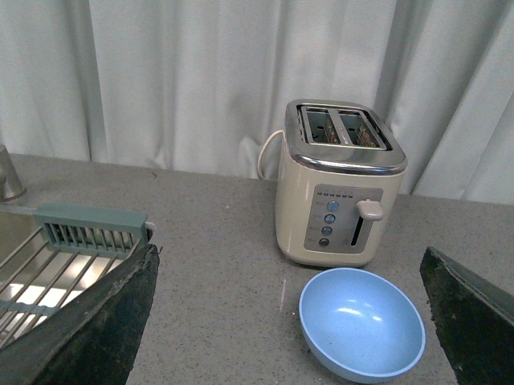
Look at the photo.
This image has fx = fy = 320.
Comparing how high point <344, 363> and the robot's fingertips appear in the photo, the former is lower.
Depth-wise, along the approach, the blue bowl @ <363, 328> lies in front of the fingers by 18.1 cm.
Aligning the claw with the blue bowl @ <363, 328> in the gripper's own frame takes 12.2 cm right and 27.1 cm down.
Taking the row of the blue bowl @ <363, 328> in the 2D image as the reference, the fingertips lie above it.
